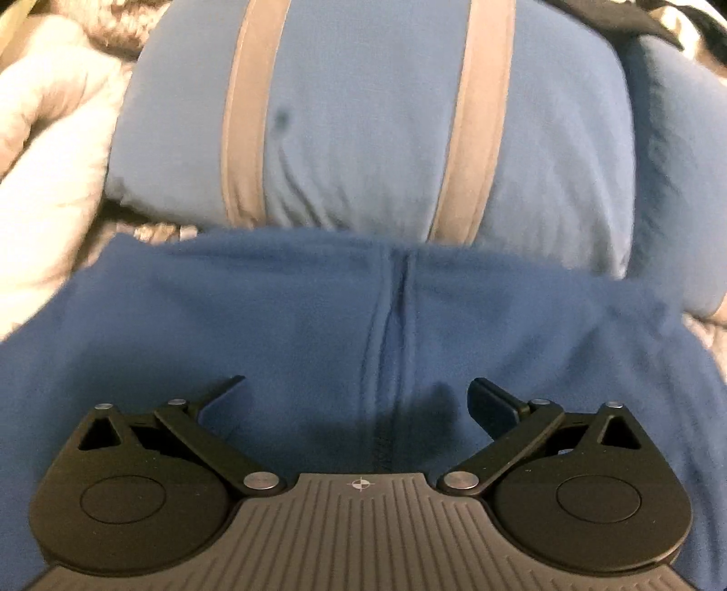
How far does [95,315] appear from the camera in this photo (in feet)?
0.537

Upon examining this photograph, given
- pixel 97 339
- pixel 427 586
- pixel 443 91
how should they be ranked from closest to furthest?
pixel 427 586, pixel 97 339, pixel 443 91

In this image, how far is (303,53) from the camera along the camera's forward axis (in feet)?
0.728

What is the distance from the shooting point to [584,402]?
14.4 cm

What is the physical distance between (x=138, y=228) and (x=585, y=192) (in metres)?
0.451

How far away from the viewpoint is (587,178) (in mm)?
231

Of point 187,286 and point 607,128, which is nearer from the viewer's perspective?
point 187,286

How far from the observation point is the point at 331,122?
9.55 inches

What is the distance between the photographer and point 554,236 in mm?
256

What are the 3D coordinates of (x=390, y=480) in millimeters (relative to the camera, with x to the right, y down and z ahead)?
(6, 36, 61)

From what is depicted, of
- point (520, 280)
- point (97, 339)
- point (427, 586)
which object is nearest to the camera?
point (427, 586)

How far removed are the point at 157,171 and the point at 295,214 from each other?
14.9cm

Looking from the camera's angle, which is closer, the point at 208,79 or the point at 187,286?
the point at 187,286

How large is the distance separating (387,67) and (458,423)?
257mm

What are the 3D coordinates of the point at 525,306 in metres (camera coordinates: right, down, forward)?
(0.096, 0.003, 0.182)

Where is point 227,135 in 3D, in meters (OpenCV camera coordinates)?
(-0.118, -0.145, 0.250)

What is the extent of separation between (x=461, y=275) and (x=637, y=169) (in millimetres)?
254

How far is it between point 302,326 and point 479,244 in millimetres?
186

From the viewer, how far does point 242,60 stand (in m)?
0.225

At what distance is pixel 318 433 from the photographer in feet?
0.406

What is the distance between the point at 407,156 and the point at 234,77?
0.169 metres

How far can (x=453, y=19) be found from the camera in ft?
0.671
